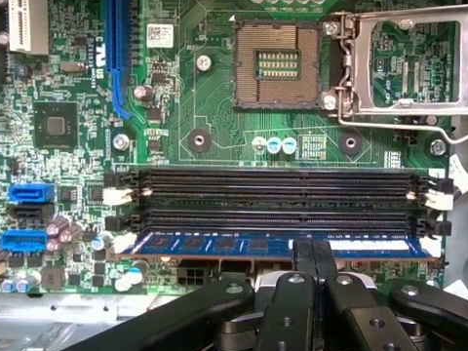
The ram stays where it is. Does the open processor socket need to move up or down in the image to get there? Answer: down
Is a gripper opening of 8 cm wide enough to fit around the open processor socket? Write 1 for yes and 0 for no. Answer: 1
